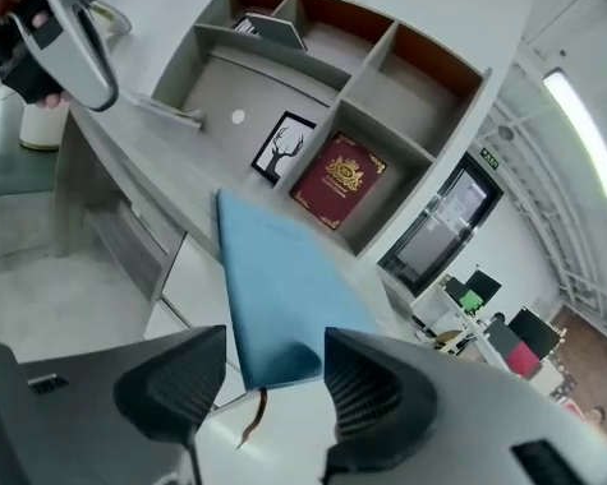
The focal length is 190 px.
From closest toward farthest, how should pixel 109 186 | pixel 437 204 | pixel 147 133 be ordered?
pixel 147 133 → pixel 109 186 → pixel 437 204

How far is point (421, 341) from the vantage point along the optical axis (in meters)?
2.542

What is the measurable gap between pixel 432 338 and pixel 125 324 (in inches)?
139.91

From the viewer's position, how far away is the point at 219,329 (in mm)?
84

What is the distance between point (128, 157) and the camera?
0.481 ft

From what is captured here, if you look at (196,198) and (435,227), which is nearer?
(196,198)

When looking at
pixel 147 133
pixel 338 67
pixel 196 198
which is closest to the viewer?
pixel 196 198

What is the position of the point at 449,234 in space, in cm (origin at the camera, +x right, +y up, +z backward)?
(245.0, 12.5, -292.7)

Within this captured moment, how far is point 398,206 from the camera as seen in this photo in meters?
0.414

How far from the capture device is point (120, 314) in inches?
20.41

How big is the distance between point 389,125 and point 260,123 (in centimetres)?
39.0

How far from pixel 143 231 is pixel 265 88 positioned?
0.643m

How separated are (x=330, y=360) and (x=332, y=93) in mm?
620

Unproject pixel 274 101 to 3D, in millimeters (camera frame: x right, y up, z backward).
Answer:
(-80, 445, -520)

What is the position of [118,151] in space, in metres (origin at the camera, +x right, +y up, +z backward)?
(-0.209, 0.106, -0.147)

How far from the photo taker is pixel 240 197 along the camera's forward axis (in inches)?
10.58

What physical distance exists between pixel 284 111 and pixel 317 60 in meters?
0.191

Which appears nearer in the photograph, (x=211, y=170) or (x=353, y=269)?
(x=211, y=170)

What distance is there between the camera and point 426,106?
17.30 inches

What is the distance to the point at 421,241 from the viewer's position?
308.0 centimetres

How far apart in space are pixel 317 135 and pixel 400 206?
245 mm

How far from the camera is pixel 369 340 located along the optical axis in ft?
0.240

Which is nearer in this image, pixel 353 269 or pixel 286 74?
pixel 353 269
